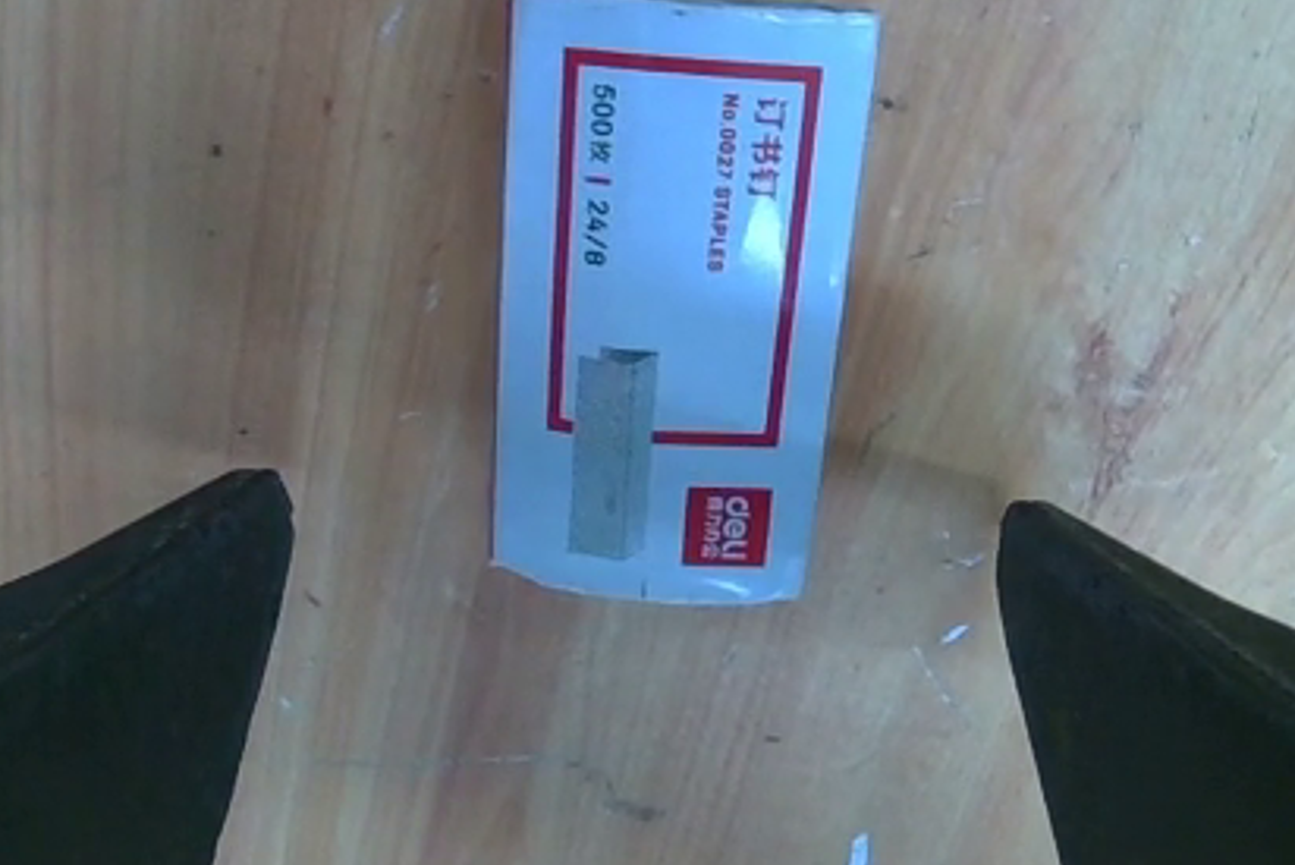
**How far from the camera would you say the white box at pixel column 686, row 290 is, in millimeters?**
Depth: 134 millimeters.

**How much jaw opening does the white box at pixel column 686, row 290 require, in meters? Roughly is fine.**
That'd be about 0.04 meters.

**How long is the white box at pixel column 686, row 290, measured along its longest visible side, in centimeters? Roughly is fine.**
Approximately 7 centimeters.

